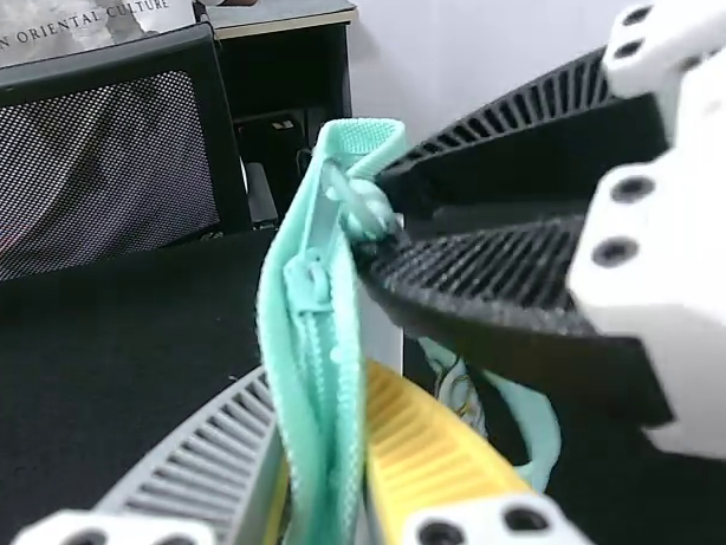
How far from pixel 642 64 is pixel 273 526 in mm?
105

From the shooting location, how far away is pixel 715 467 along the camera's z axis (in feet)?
0.972

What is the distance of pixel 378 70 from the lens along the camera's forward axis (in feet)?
5.223

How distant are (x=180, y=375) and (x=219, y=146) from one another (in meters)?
0.377

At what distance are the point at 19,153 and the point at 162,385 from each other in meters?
0.366

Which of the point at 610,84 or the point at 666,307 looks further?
the point at 610,84

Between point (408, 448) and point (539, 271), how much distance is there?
37 mm

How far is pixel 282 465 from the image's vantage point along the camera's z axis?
0.306 feet

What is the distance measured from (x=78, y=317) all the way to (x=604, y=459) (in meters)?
0.365

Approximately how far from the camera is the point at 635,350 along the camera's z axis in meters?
0.075

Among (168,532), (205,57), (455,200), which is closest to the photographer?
(168,532)

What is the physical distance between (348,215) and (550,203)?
0.045 metres

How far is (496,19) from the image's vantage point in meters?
1.336

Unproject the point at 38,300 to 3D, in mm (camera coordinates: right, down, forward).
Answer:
(-253, 22, 415)

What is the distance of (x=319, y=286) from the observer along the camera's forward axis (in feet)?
0.346

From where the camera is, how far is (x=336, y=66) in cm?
148.0

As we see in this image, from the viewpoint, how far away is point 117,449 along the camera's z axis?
0.313 metres

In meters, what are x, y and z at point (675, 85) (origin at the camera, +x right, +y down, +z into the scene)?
(0.058, -0.035, 0.101)

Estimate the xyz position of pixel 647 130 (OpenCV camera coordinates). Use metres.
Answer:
(0.055, -0.028, 0.106)

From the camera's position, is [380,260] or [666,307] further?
[380,260]

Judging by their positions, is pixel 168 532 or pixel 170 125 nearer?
pixel 168 532

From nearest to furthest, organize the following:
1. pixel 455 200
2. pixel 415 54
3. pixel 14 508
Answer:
pixel 455 200 → pixel 14 508 → pixel 415 54

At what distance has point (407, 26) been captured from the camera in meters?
1.536
